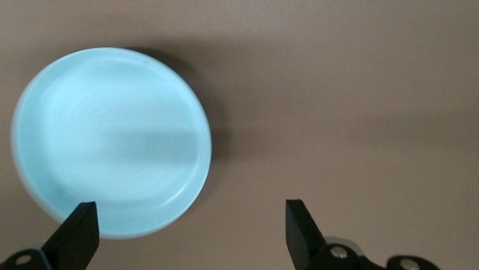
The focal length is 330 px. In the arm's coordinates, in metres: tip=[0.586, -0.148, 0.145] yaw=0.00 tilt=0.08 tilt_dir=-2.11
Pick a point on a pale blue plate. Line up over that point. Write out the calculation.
Pale blue plate: pixel (111, 132)
Going straight down, the gripper lands at: (205, 127)
Gap right in the picture ≈ -0.090 m
Gap up in the picture ≈ -0.008 m
Picture right, in the arm's axes = (cos(yaw), sin(yaw)) = (cos(0.00), sin(0.00)) = (1.000, 0.000)
Picture up, in the arm's axes = (-sin(yaw), cos(yaw)) = (0.000, 1.000)
Move = gap right * picture right + gap up * picture up = -0.090 * (1.000, 0.000) + (-0.008) * (0.000, 1.000) = (-0.090, -0.008) m
New position = tip + move = (0.586, -0.148) + (-0.090, -0.008) = (0.496, -0.156) m
Distance to move = sqrt((-0.090)^2 + (-0.008)^2) = 0.090 m
Lined up already (within 0.02 m)? 0.090 >= 0.02, so no
